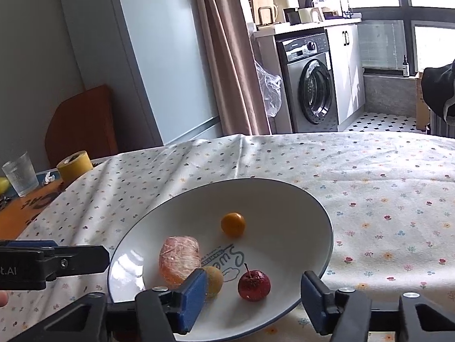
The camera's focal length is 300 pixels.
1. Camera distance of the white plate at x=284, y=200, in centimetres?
approximately 30.0 cm
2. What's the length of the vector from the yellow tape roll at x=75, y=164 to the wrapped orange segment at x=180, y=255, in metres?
approximately 0.443 m
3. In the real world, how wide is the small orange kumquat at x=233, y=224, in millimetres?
approximately 26 mm
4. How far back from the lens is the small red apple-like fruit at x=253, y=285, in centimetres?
approximately 22.8 cm
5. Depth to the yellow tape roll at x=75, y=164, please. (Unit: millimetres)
approximately 558 mm
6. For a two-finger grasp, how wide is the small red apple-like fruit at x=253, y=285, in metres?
approximately 0.026 m
